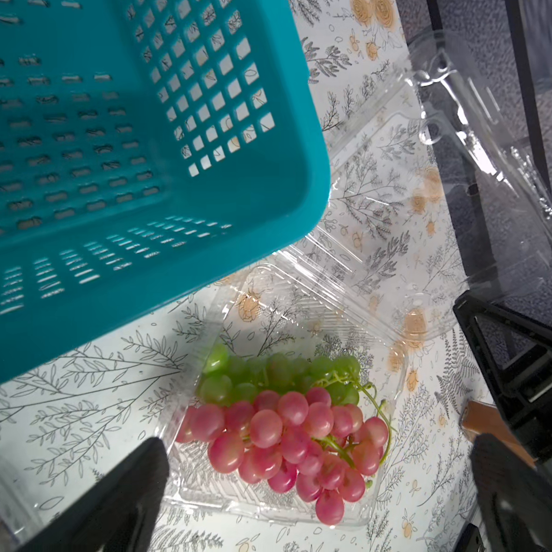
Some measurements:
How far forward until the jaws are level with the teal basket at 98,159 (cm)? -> 12.4 cm
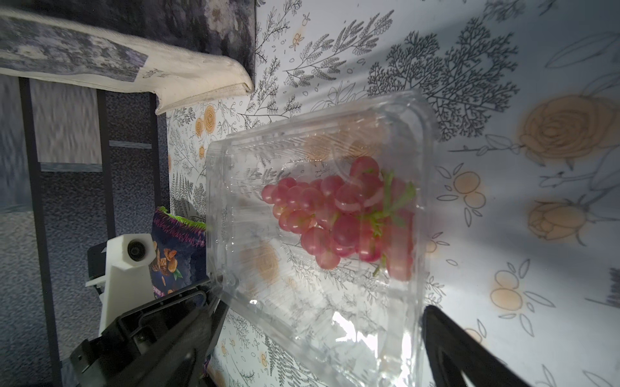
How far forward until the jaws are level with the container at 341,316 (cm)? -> 6.2 cm
